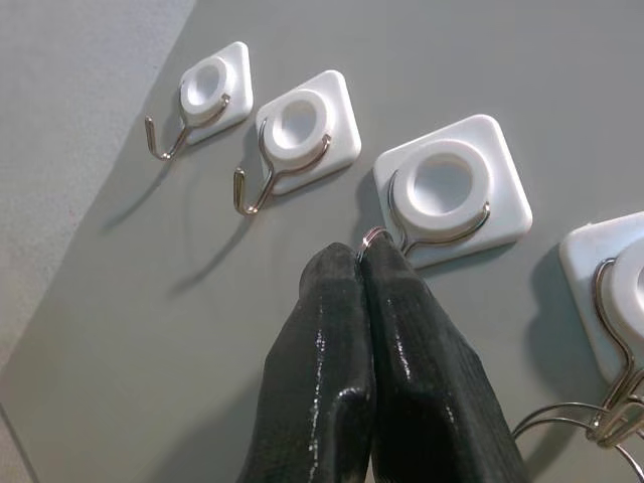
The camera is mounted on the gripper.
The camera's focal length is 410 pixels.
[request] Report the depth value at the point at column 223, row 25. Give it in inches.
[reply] Around 8 inches
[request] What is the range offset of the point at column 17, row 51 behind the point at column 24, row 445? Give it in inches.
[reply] Around 4 inches
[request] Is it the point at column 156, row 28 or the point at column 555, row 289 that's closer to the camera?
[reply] The point at column 555, row 289
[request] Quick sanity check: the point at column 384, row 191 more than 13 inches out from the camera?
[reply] Nope
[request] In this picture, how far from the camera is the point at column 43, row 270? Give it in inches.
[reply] Around 9 inches
